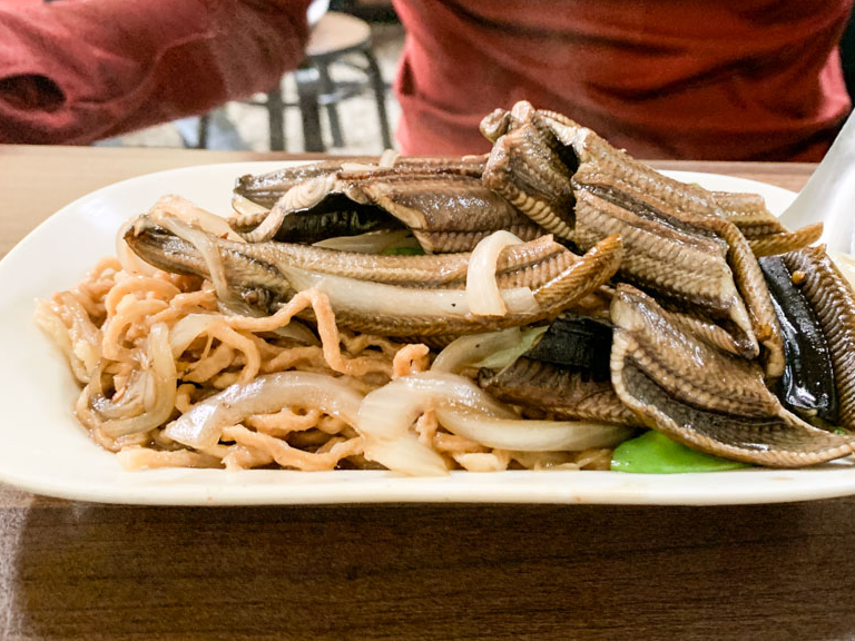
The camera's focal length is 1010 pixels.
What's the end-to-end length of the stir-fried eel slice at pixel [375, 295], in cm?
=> 10.7 centimeters.
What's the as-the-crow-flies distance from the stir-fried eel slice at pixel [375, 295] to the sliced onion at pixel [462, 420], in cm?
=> approx 3.4 centimeters
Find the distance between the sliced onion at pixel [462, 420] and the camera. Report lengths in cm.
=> Its depth is about 22.2 centimeters.
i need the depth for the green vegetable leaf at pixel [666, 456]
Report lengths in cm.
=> Close to 20.9 centimeters.
